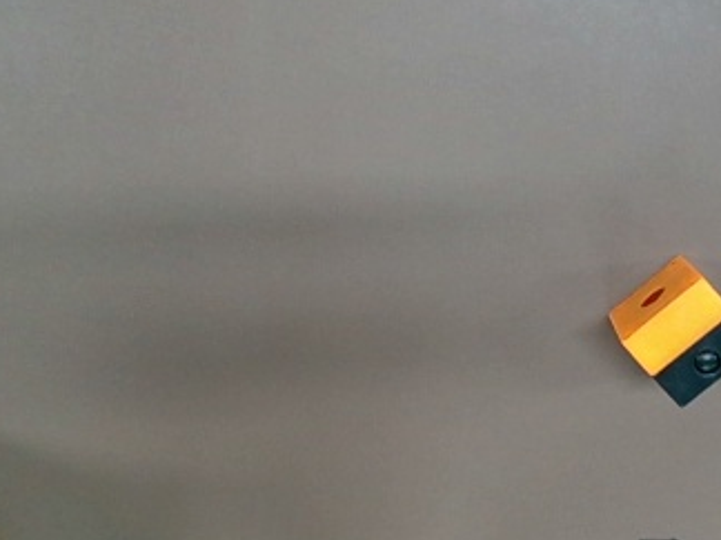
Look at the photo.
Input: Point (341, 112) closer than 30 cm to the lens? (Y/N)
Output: N.
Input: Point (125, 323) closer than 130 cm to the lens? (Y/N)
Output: Y.
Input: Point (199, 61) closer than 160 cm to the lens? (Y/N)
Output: Y.
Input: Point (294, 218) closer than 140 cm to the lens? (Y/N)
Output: Y.
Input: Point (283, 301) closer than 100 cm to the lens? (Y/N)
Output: Y.
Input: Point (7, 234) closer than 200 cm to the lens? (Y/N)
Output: Y.
